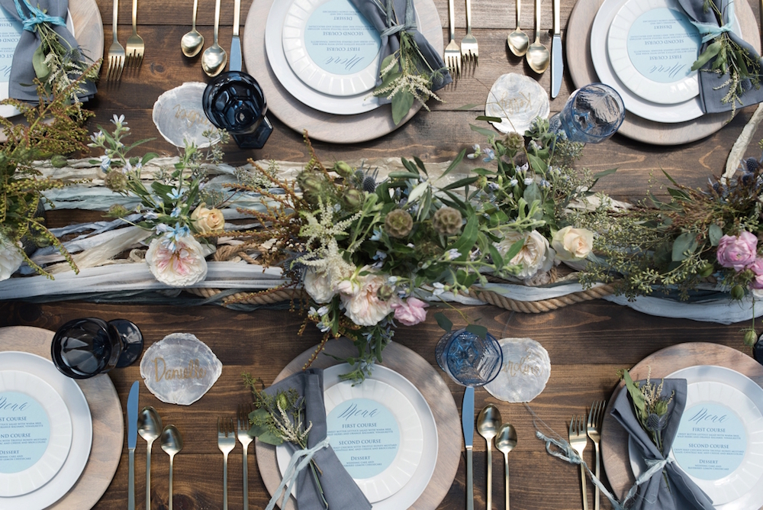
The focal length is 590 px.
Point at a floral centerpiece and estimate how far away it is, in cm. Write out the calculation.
Pixel: (166, 204)
Edge pixels: (116, 115), (204, 275)
Size in pixels = sqrt((204 - 116)^2 + (275 - 115)^2) = 183 px
Real size: about 26.9 cm
Distance from the camera = focal length * real size / size in pixels = 590 * 26.9 / 183 = 86.7 cm
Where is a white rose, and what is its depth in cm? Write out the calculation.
Pixel: (177, 262)
Edge pixels: (146, 256), (206, 266)
Size in pixels = sqrt((206 - 146)^2 + (266 - 256)^2) = 61 px
Real size: about 9.0 cm
Distance from the camera = focal length * real size / size in pixels = 590 * 9.0 / 61 = 87.0 cm
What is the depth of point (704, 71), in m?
0.956
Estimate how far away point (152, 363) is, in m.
0.948
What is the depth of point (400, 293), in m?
0.771
